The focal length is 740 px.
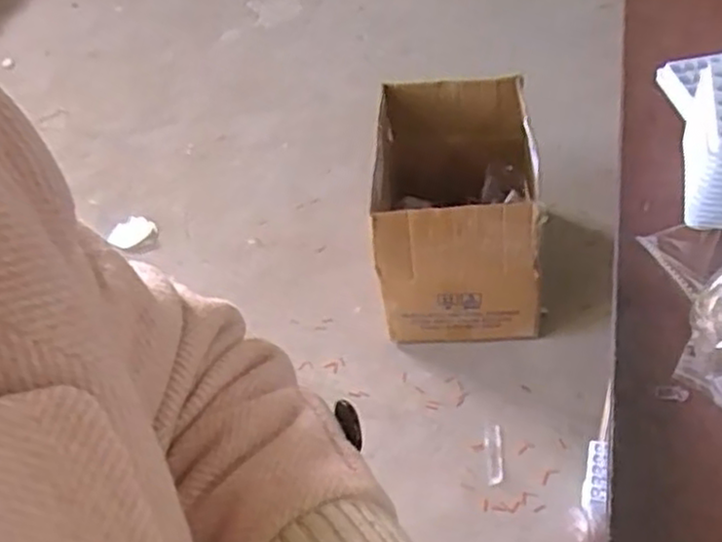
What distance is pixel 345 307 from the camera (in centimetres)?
143.1

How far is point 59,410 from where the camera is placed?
22.7 centimetres

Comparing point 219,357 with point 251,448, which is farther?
point 219,357

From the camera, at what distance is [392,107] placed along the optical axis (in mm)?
1447

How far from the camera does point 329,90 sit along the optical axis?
1919mm

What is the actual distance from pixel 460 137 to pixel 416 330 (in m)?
0.444

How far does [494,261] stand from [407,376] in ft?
0.907

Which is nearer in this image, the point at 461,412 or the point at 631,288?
the point at 631,288

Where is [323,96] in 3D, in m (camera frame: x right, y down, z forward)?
(-0.087, -0.438, 1.880)

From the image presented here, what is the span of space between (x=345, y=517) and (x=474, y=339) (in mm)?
1047

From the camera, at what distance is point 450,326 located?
1285mm

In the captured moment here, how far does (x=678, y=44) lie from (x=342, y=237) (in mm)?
1006

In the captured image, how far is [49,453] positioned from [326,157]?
1.564m

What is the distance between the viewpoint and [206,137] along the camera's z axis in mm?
1864

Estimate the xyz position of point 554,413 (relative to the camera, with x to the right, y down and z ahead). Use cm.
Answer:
(33.3, 24.3, 122.0)

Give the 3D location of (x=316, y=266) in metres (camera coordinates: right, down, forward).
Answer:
(-0.086, -0.009, 1.540)

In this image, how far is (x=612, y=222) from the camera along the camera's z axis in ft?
5.528

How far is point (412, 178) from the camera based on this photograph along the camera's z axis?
5.303 feet

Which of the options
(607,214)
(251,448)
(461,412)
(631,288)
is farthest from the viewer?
(607,214)

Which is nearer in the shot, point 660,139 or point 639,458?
point 639,458

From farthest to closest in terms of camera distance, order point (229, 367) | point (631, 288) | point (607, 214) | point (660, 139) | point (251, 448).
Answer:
point (607, 214) → point (660, 139) → point (631, 288) → point (229, 367) → point (251, 448)

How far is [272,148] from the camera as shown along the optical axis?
5.938 feet
